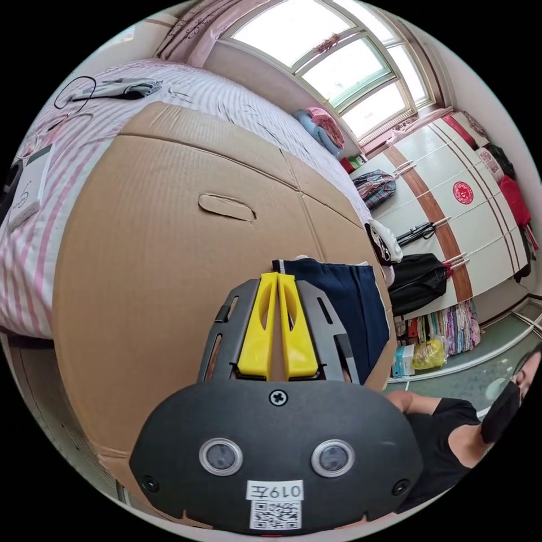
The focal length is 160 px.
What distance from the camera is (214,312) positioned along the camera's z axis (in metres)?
0.288

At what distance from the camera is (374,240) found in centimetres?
145.0

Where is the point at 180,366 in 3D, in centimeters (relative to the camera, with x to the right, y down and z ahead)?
(-15.8, 15.4, 21.2)

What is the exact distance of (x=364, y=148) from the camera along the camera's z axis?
10.470 feet

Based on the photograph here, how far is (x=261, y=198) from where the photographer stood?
0.504 m

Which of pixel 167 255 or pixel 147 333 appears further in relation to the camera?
pixel 167 255

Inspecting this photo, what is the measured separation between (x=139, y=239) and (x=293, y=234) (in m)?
0.452

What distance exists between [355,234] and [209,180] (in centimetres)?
107.8

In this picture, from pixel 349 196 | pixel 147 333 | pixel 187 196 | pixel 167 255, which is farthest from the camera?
pixel 349 196

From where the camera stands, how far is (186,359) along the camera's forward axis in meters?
0.223

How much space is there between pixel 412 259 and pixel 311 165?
255.4 centimetres

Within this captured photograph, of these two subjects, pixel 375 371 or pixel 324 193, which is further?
pixel 324 193

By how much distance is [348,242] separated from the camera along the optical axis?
893 mm

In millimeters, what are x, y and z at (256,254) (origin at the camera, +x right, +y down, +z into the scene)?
(-48, -51, 404)

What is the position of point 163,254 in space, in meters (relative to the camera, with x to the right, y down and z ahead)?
(-0.211, -0.038, 0.257)

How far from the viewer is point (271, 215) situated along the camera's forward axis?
50.4cm

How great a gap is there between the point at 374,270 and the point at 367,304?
49.8cm

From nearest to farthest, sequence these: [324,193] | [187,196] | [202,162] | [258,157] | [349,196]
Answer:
1. [187,196]
2. [202,162]
3. [258,157]
4. [324,193]
5. [349,196]

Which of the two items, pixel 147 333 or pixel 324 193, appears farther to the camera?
pixel 324 193

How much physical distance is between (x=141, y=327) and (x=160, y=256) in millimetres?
132

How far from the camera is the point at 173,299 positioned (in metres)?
0.246

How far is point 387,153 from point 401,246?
7.710ft

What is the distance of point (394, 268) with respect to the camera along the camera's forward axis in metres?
2.498
